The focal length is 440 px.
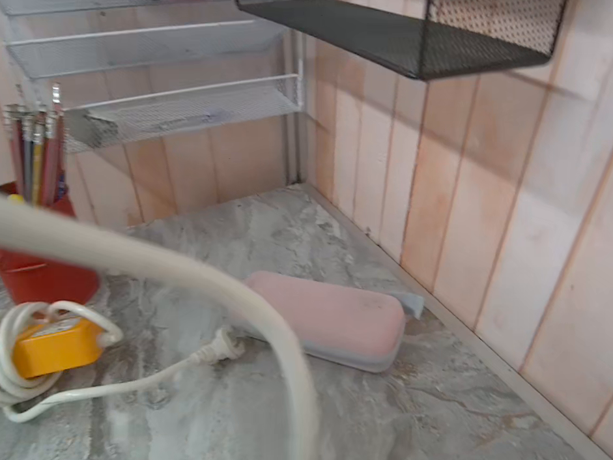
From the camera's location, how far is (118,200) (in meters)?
0.68

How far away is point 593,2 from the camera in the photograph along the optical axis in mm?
311

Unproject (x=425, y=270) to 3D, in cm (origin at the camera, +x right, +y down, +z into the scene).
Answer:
(14.7, 4.8, 53.2)

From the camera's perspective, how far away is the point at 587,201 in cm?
33.6

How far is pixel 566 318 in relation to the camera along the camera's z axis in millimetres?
366

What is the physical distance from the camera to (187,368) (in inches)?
16.41

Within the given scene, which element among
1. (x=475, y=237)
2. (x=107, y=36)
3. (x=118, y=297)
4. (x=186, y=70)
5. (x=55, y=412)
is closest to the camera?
(x=55, y=412)

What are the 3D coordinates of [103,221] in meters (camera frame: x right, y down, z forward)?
(-0.311, -0.008, 0.688)

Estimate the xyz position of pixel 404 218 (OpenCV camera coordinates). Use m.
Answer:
(0.124, -0.012, 0.552)

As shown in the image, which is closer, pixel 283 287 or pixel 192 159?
pixel 283 287

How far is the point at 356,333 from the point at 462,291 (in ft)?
0.51

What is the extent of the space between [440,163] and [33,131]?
16.15 inches

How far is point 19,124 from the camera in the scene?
17.37 inches

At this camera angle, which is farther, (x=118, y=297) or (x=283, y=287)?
(x=118, y=297)

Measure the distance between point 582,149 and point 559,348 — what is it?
0.537ft

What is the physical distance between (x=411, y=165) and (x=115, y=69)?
38.9cm

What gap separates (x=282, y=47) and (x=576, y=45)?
422 mm

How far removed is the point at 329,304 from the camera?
0.42 meters

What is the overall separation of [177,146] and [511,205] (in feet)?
1.61

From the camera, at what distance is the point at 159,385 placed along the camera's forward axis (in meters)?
0.40

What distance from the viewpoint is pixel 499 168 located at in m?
0.41

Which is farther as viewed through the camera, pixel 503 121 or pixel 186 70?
pixel 186 70

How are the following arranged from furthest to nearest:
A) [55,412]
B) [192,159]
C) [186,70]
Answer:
[192,159]
[186,70]
[55,412]
